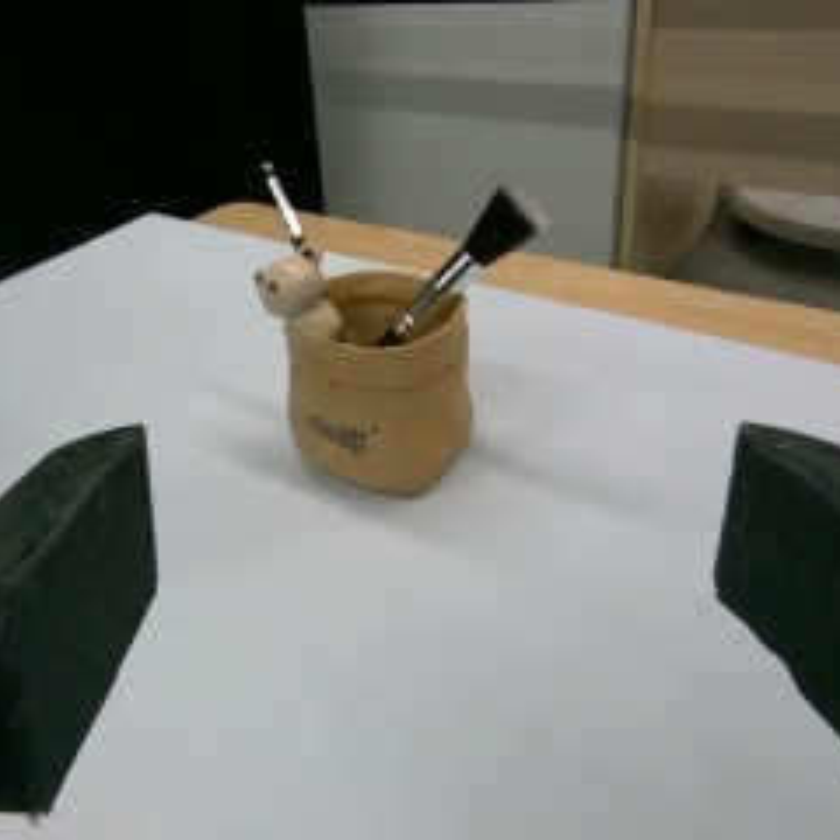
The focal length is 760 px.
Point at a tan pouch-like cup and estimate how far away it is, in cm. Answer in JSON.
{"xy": [379, 397], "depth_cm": 30.7}
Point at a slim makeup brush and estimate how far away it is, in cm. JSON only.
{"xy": [512, 218], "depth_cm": 29.5}
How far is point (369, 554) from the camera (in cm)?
31.3
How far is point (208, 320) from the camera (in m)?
0.503
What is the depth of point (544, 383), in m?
0.401
